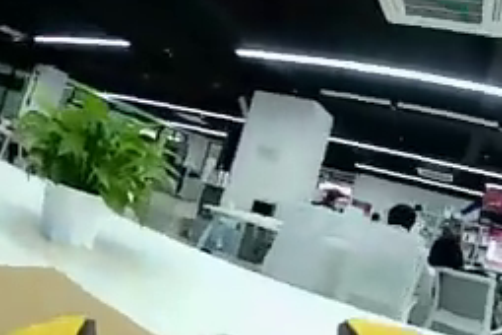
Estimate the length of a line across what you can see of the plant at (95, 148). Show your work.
Physical size ≈ 36.0 cm
Edges: (25, 112), (162, 182)
Size in the image = √((162 − 25)² + (182 − 112)²) = 154 px
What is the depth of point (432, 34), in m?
2.952
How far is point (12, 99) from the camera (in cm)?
508.1
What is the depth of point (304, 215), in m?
1.296
